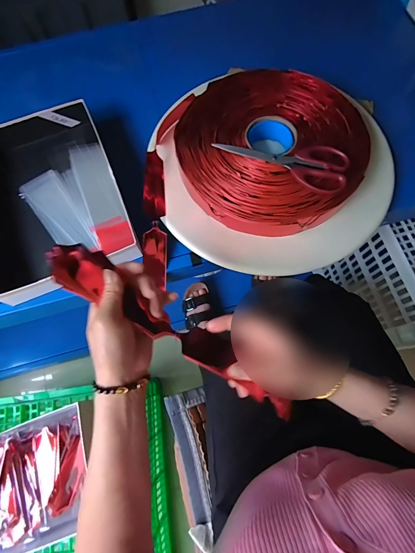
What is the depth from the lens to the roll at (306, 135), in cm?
48.1
